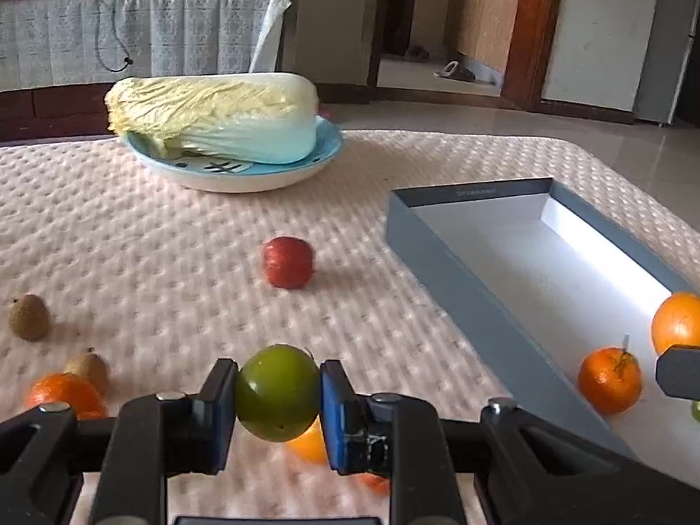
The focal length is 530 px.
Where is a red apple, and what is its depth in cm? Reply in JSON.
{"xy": [287, 261], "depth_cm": 33.0}
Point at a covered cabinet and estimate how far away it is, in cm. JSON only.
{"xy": [103, 32], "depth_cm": 156.3}
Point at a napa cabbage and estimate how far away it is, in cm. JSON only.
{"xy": [212, 114], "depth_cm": 45.0}
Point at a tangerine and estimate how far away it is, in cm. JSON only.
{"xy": [611, 381], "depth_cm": 23.6}
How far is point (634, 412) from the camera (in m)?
0.249
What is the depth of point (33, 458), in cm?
7.5
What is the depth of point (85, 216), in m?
0.403
